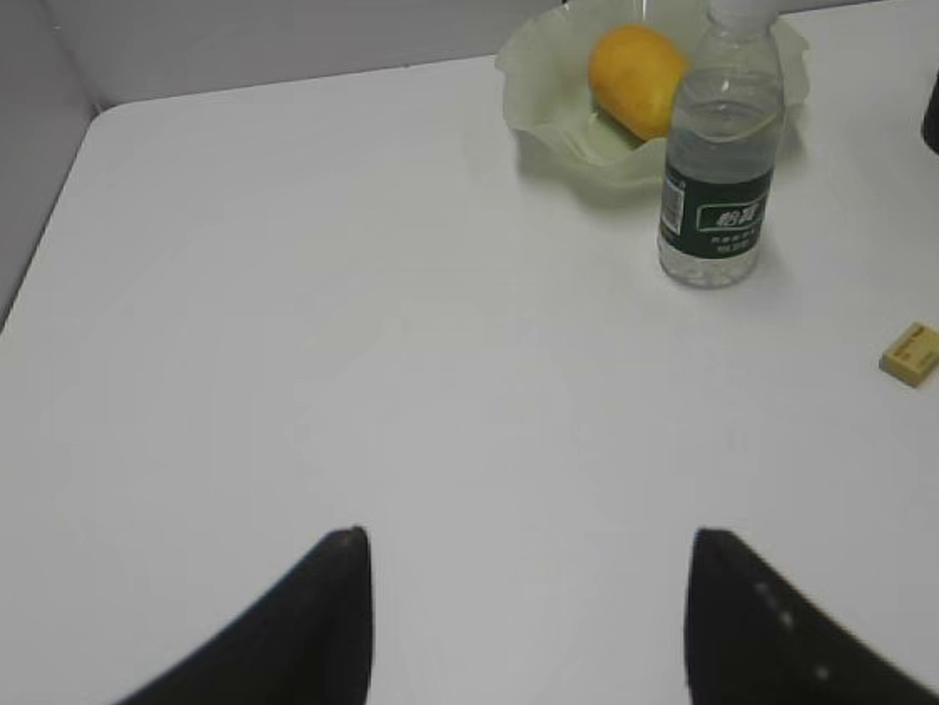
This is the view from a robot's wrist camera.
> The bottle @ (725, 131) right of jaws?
Yes
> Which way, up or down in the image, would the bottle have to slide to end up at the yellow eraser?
Down
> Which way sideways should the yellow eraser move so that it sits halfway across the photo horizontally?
Left
